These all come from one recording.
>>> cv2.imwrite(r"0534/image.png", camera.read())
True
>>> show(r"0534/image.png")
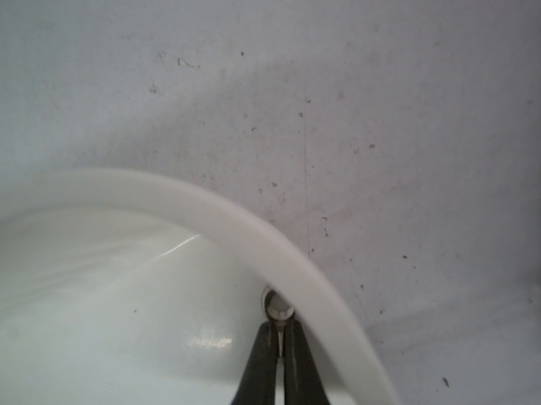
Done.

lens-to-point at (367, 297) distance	93 millimetres
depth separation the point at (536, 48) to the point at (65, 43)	26 millimetres
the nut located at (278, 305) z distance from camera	97 millimetres
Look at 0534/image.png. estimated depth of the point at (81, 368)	109 millimetres
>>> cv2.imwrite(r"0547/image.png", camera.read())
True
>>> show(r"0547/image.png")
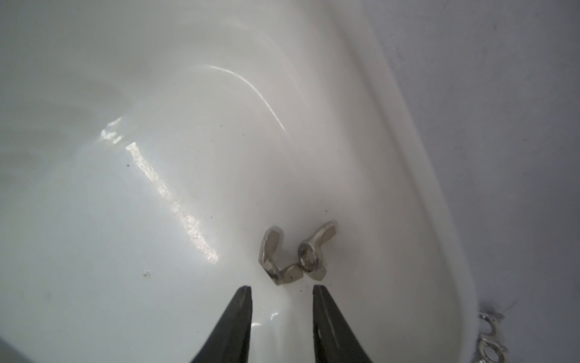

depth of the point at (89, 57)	85 millimetres
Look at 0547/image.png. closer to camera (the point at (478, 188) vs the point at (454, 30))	The point at (454, 30)
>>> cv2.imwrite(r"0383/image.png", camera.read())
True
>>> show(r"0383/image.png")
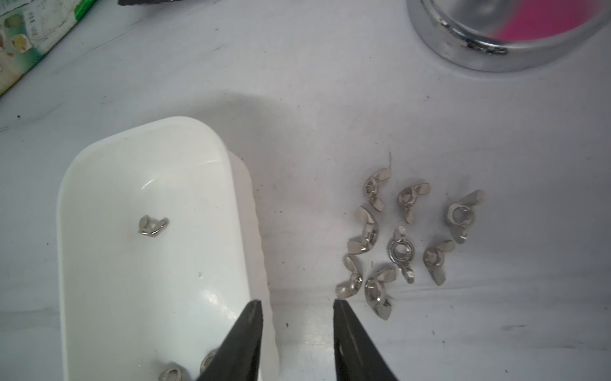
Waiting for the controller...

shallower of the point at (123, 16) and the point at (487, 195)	The point at (487, 195)
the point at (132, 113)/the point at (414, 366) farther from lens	The point at (132, 113)
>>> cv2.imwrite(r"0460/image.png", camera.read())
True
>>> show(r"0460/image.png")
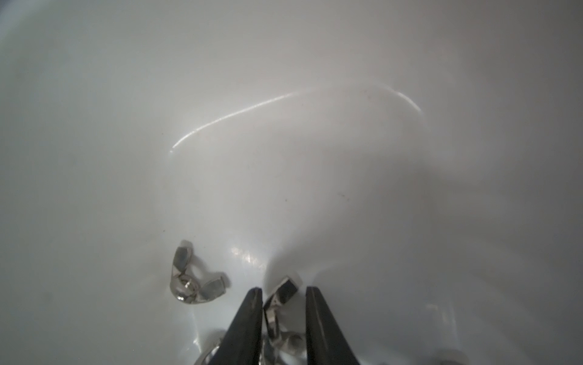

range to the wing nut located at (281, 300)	96 millimetres
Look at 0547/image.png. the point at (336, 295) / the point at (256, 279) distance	52 millimetres
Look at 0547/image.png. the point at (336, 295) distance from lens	130 millimetres
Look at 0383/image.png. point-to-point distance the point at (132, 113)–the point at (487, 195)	366 millimetres
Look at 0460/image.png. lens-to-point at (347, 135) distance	91 millimetres
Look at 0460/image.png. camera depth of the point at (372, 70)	87 millimetres
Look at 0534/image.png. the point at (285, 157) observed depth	94 millimetres
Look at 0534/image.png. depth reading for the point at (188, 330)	104 millimetres
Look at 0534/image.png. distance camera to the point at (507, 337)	86 millimetres
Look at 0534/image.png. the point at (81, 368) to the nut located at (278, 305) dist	94 millimetres
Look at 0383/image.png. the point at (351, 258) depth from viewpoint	183 millimetres
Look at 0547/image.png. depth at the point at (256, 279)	120 millimetres
